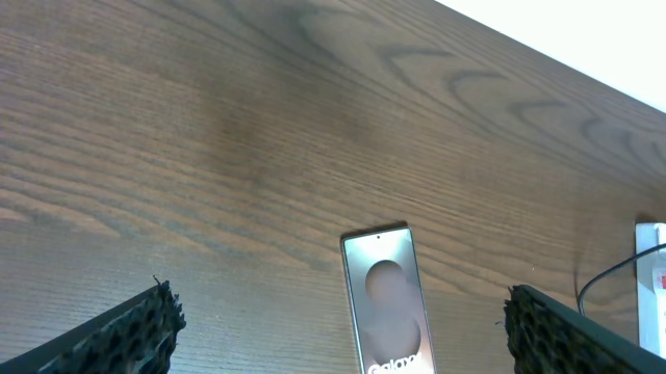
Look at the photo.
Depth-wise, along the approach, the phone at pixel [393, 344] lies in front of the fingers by 0.162 m.
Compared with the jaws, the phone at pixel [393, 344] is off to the right.
